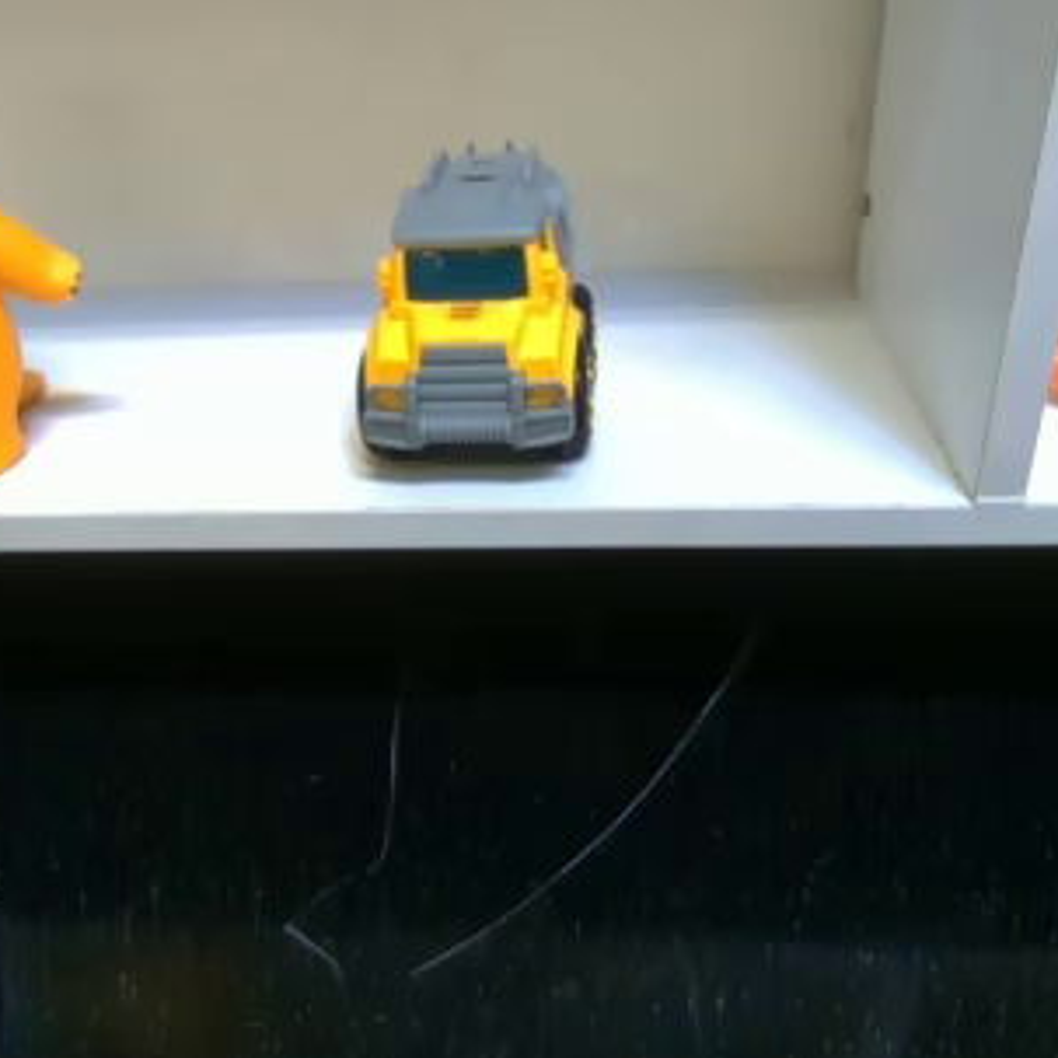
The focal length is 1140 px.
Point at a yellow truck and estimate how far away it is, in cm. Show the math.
Pixel: (480, 364)
Endpoints: (476, 155), (476, 452)
Apparent size = 452 - 155 = 297 px
Real size ≈ 8.0 cm
Distance = focal length * real size / apparent size = 1140 * 8.0 / 297 = 30.7 cm
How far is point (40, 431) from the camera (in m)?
0.363
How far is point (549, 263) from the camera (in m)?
0.292
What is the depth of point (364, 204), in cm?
45.4
